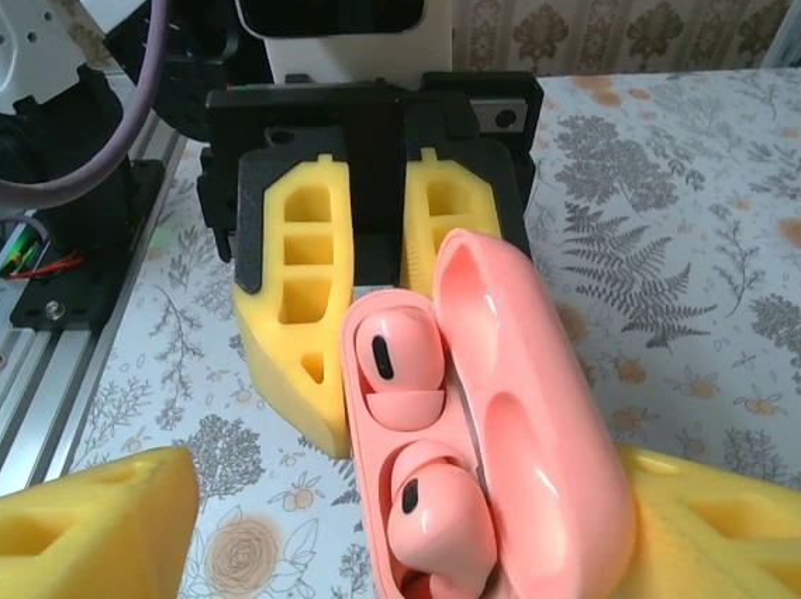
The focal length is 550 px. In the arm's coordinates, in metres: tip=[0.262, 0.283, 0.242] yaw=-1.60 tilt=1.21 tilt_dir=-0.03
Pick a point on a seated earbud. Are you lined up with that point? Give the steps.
Seated earbud: at (399, 352)
Going straight down, the gripper lands at: (384, 470)
Offset right in the image ~ 0.003 m
Offset up in the image ~ 0.013 m
Image right, in the arm's axes = (cos(yaw), sin(yaw)) = (cos(-1.60), sin(-1.60)) = (-0.029, -1.000)
Image up, in the arm's axes = (-sin(yaw), cos(yaw)) = (1.000, -0.029)
Move = offset right * image right + offset up * image up = 0.003 * (-0.029, -1.000) + 0.013 * (1.000, -0.029) = (0.013, -0.003) m
Target = tip + move = (0.262, 0.283) + (0.013, -0.003) = (0.275, 0.280) m
Distance to move = sqrt(0.013**2 + (-0.003)**2) = 0.013 m
Lined up (within 0.02 m)? 0.013 < 0.02, so yes
